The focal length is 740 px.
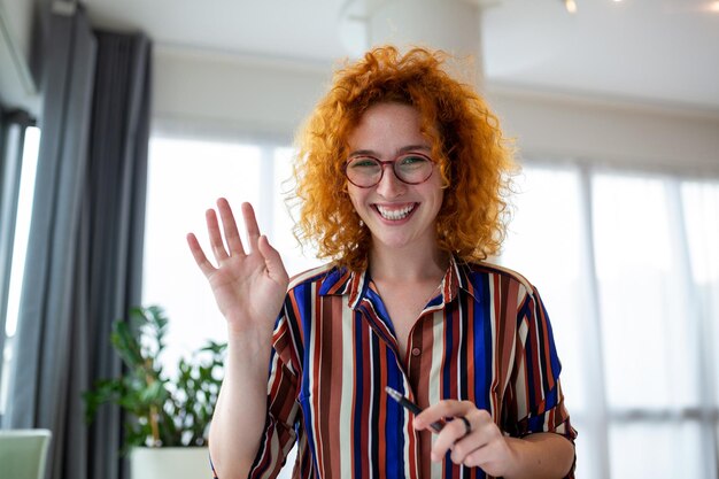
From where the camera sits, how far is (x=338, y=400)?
3.59 feet

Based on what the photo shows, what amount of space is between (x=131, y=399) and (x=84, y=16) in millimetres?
1965

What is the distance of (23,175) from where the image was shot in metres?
3.82

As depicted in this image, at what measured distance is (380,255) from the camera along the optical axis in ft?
4.06

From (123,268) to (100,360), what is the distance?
0.47m

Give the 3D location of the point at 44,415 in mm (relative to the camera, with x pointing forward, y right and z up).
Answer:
(3320, -1408, -785)

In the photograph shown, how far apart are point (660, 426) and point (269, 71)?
3402 millimetres

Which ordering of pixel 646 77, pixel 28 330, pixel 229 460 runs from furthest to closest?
1. pixel 646 77
2. pixel 28 330
3. pixel 229 460

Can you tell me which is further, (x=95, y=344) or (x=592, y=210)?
(x=592, y=210)

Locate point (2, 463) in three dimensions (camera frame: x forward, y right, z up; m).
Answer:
(2.40, -1.15, -0.72)

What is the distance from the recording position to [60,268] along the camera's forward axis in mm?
3459

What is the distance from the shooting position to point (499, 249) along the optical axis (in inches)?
52.1

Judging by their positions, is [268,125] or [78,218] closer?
[78,218]

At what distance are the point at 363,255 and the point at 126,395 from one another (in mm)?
2315

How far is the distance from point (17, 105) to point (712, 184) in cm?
459

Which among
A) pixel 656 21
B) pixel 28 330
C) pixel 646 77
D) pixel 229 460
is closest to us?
pixel 229 460

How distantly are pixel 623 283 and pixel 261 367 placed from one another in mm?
4346

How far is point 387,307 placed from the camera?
1.17m

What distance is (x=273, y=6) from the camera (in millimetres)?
3773

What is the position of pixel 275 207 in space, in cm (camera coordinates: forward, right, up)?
(433, -49, 19)

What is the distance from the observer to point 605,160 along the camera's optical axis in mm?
5121

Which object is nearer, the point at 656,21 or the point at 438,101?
the point at 438,101

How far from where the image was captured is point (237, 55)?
4.31 m
